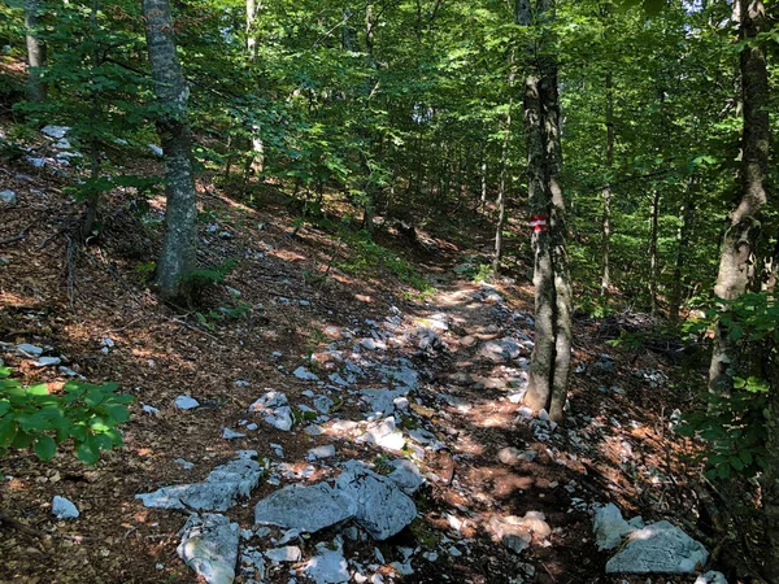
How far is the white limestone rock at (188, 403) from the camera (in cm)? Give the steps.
Edge pixels: (174, 402), (198, 402)
Actual span ≈ 26.4 cm
Span in the image = 198 − 174 = 24 px
Focal length ≈ 450 px
Distance = focal length × actual span ÷ span in the image = 450 × 26.4 ÷ 24 = 495.0 cm
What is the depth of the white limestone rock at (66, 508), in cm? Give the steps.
Edge pixels: (51, 511), (78, 511)
Actual span ≈ 18.4 cm
Span in the image = 78 − 51 = 27 px
Distance = focal length × actual span ÷ span in the image = 450 × 18.4 ÷ 27 = 306.7 cm
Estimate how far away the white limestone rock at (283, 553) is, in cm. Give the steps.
Edge pixels: (264, 554), (301, 553)
Actual span ≈ 27.2 cm
Span in the image = √((301 − 264)² + (554 − 553)²) = 37 px
Distance = focal length × actual span ÷ span in the image = 450 × 27.2 ÷ 37 = 330.8 cm
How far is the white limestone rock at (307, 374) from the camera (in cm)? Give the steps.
Edge pixels: (296, 368), (317, 380)
Actual span ≈ 35.5 cm
Span in the image = √((317 − 296)² + (380 − 368)²) = 24 px
Distance = focal length × actual span ÷ span in the image = 450 × 35.5 ÷ 24 = 665.6 cm
